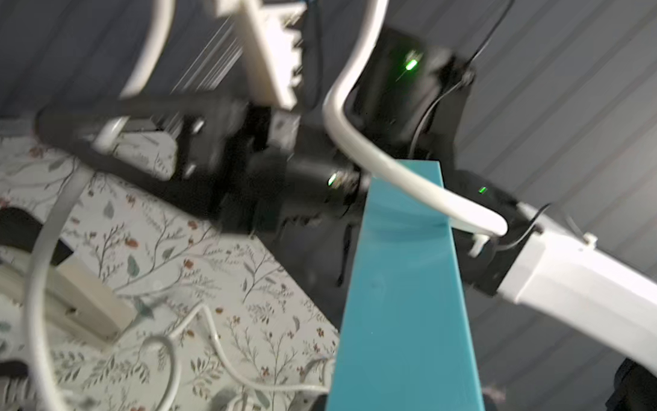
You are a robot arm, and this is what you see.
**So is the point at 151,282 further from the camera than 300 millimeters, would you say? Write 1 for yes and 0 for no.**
1

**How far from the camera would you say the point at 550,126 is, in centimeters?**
57.6

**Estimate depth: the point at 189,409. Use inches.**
18.1

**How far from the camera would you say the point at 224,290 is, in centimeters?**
60.6

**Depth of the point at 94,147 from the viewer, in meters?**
0.212

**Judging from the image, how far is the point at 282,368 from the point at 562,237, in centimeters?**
43.0

